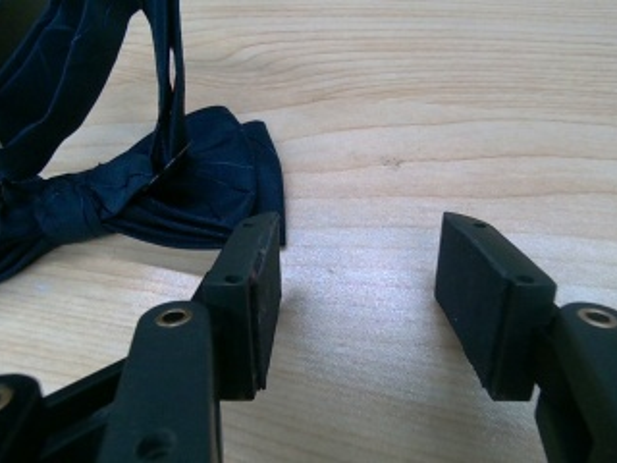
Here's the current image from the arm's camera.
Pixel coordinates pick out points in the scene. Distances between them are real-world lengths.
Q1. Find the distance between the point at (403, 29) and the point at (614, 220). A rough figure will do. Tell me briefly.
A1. Around 11 centimetres.

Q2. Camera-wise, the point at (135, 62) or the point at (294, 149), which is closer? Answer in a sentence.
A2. The point at (294, 149) is nearer.

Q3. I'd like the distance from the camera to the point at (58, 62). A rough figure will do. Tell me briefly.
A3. Depth: 11 centimetres.

